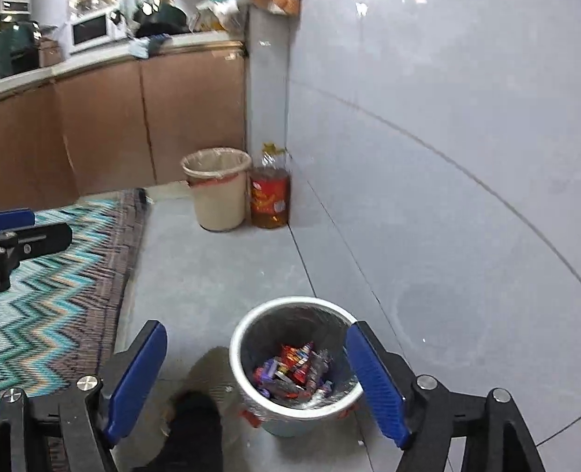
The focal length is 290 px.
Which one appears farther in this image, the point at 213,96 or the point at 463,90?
the point at 213,96

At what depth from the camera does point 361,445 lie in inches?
21.19

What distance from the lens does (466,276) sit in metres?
0.299

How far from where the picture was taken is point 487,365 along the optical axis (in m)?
0.250

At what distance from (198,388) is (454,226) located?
66.7cm

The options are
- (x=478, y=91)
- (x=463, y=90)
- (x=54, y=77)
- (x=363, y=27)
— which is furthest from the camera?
(x=54, y=77)

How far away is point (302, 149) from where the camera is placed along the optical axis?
0.948m

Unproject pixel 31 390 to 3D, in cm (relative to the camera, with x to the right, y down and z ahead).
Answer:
(-24.0, 14.5, 15.5)

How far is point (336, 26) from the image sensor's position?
0.524m

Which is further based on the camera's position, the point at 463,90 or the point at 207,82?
the point at 207,82

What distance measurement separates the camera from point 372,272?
54.9 centimetres

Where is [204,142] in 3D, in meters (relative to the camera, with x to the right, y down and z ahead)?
(-0.392, -0.444, 1.246)

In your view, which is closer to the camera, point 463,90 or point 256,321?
point 463,90

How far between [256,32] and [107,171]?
95.9 cm

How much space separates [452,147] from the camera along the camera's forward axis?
300 millimetres

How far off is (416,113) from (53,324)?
1.755ft

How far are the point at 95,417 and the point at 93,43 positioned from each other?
1.995 m

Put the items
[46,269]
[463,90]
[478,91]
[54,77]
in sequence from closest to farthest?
1. [478,91]
2. [463,90]
3. [46,269]
4. [54,77]

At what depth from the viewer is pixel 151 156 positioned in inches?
47.80

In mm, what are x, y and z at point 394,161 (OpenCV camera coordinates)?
(171, -122, 435)

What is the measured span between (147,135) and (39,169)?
1.742 ft

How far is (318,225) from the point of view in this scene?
0.856 metres

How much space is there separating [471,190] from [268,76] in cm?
93.9
